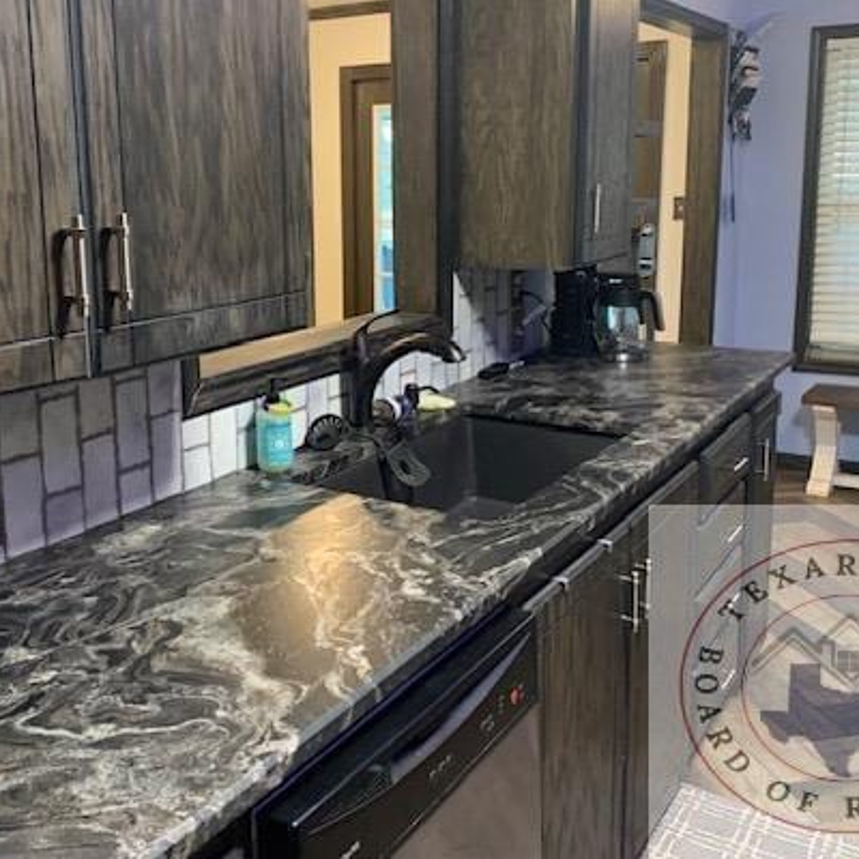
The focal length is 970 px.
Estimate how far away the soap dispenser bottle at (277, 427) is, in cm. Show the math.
Endpoints: (274, 383), (273, 473)
True span ≈ 18.0 cm
Span in the image = √((274 - 273)² + (473 - 383)²) = 90 px
Depth = focal length × true span / span in the image = 970 × 18.0 / 90 = 194.0 cm
